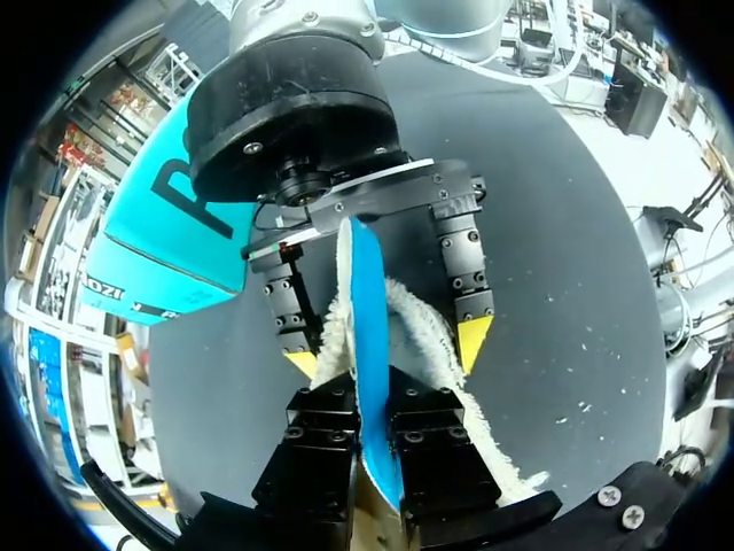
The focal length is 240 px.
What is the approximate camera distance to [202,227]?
0.173 meters

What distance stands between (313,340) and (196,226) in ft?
0.484

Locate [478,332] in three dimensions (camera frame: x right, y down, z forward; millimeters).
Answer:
(55, 26, 117)

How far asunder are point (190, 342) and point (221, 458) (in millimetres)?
144

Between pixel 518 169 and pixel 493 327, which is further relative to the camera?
pixel 518 169

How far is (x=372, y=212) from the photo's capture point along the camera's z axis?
0.357 ft

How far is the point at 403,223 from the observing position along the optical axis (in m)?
0.184

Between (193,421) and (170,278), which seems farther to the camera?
(193,421)

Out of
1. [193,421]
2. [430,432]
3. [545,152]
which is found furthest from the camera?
[193,421]

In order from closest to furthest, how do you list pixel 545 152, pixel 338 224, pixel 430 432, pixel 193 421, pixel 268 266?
pixel 430 432
pixel 338 224
pixel 268 266
pixel 545 152
pixel 193 421

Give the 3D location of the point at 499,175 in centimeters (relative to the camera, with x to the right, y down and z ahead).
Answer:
(10.6, -9.0, 17.0)

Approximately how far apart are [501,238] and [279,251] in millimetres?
149

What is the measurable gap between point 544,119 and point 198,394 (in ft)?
1.640

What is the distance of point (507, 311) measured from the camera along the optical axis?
0.141 m

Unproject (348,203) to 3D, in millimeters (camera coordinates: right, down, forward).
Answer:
(-12, -36, 108)

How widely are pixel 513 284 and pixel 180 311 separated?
355 millimetres

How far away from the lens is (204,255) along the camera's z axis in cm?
17.4

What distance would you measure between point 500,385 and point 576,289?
0.086 meters

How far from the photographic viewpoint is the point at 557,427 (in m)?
0.104

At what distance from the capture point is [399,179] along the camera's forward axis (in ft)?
0.334

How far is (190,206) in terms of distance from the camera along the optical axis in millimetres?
160

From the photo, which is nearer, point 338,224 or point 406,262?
point 338,224

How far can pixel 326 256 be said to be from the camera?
0.645 feet
